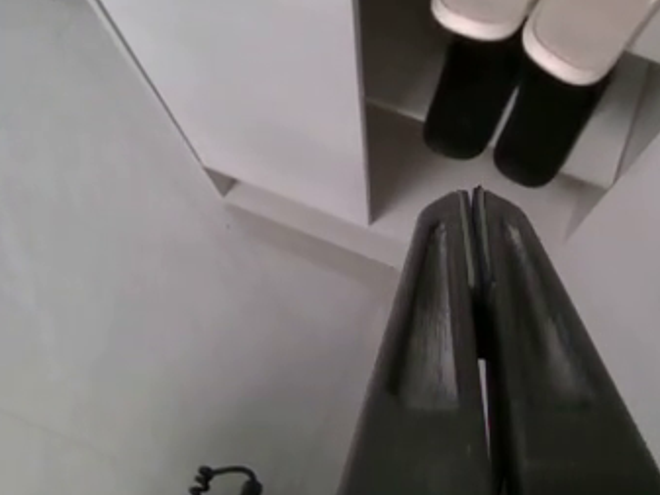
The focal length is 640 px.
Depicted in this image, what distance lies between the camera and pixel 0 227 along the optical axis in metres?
1.234

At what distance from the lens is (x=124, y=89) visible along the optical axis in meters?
1.299

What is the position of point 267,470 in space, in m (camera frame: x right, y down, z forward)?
(-0.099, 0.362, 1.057)

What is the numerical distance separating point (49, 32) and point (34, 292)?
1.774ft

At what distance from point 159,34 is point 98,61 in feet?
2.728

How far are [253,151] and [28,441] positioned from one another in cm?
70.5

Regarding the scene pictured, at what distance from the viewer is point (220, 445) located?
1077 mm

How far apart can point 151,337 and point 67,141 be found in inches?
16.80

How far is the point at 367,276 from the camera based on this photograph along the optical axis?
1120mm

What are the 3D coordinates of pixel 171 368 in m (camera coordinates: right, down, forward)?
(-0.263, 0.204, 1.121)

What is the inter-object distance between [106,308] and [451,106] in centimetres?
72.7

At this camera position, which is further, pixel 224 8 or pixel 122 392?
pixel 122 392

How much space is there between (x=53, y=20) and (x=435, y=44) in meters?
0.919

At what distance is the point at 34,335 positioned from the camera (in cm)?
116.3

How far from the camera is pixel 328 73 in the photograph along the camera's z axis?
0.525 metres

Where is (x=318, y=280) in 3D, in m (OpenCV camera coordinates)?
(-0.018, 0.058, 1.135)

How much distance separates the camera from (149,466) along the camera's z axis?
42.57 inches

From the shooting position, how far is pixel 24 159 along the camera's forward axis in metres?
1.279

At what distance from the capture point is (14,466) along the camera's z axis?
110.7 cm

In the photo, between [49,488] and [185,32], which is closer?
[185,32]

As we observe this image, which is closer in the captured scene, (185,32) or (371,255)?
(185,32)
